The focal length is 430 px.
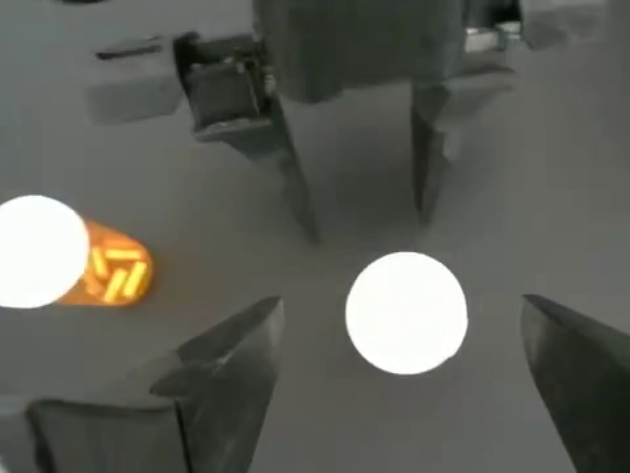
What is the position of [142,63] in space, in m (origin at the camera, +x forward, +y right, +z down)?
(0.144, -0.056, -0.056)

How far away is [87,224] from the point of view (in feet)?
0.679

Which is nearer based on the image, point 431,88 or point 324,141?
point 431,88

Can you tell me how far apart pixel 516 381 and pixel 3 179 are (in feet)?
1.032

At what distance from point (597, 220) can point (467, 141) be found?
3.35 inches

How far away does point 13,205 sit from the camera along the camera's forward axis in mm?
193

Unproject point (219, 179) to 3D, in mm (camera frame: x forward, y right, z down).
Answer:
(254, -55, -33)

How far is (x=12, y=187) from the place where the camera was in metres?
0.269

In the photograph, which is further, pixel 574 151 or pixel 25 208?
pixel 574 151

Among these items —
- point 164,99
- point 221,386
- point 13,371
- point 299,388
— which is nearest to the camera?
point 221,386

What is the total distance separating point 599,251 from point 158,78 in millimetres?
228

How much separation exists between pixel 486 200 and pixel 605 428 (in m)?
0.178

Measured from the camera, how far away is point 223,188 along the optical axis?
253 mm

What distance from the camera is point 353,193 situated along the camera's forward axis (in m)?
0.243

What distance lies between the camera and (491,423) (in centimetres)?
20.6

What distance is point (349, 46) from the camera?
97 millimetres

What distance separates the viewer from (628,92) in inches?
9.26
